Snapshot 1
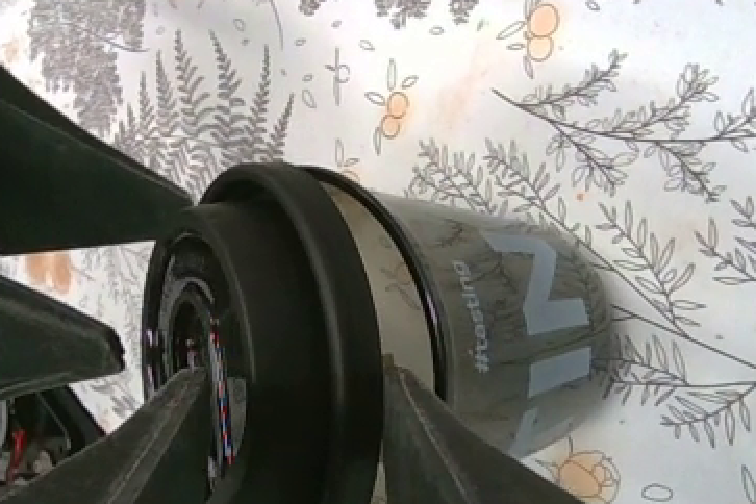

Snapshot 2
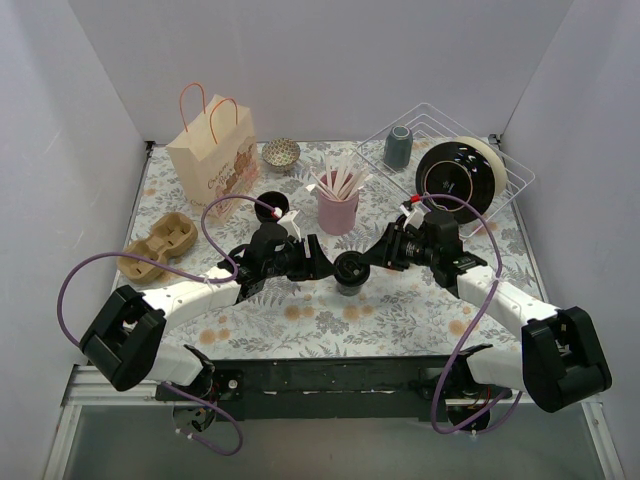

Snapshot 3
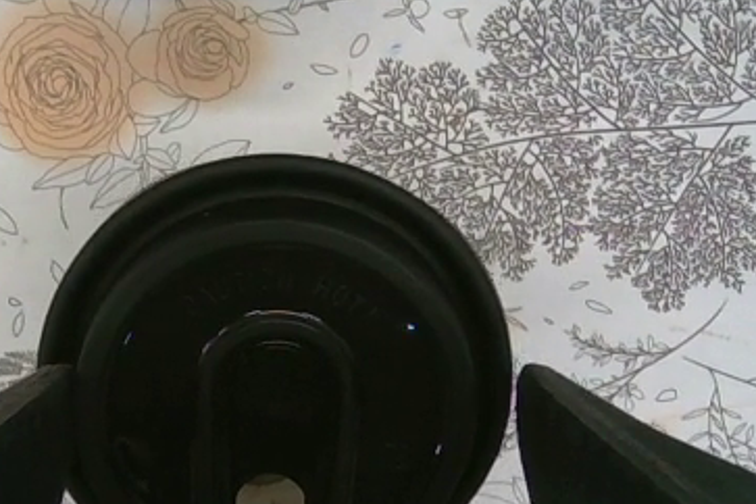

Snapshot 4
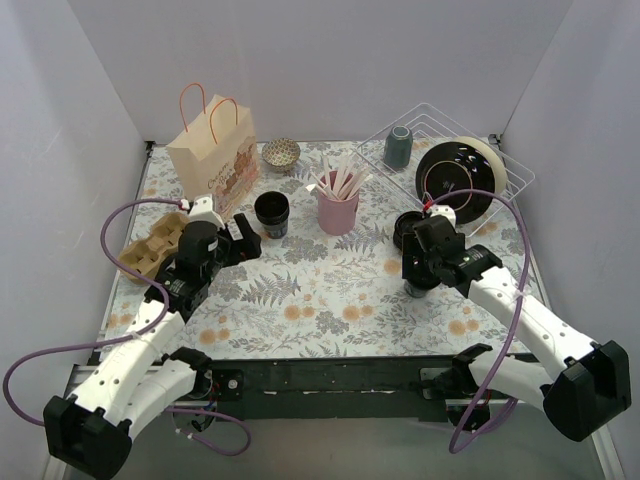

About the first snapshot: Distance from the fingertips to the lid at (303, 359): 0.6 cm.
